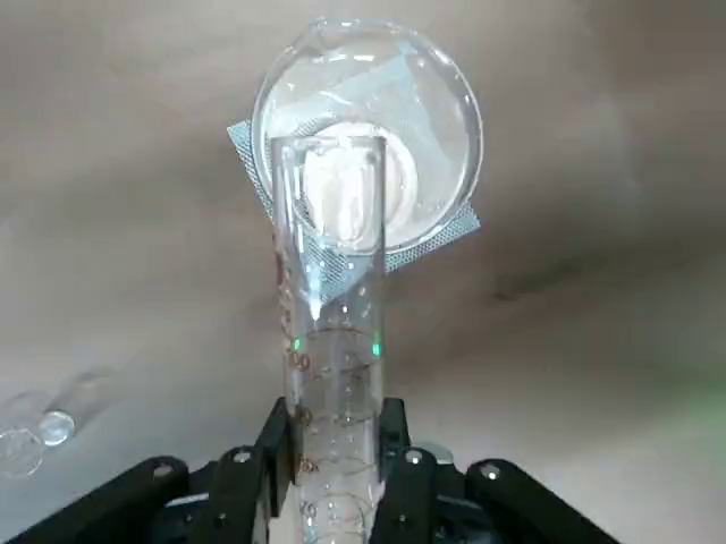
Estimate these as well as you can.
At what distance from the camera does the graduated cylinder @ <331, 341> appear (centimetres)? 12.9 centimetres.
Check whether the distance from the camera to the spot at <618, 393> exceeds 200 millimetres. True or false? True.
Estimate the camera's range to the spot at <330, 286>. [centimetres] 12.6 centimetres.
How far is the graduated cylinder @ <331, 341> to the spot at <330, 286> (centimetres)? 1.7 centimetres.
